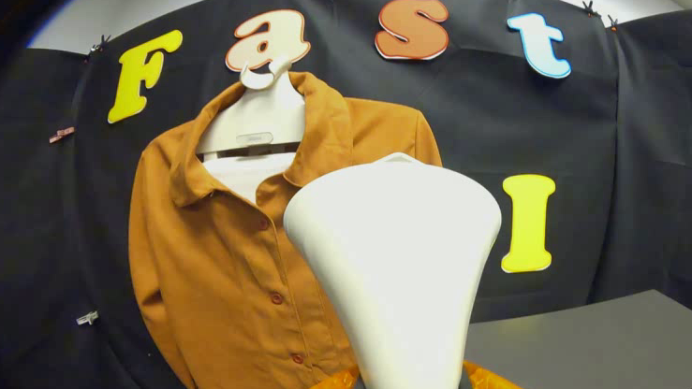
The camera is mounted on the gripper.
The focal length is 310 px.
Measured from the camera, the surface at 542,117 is 0.72 m away.
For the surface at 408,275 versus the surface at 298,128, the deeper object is the surface at 298,128.
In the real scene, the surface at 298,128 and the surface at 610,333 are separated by 0.57 m, point to point.
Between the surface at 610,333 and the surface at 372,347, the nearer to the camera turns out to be the surface at 372,347.
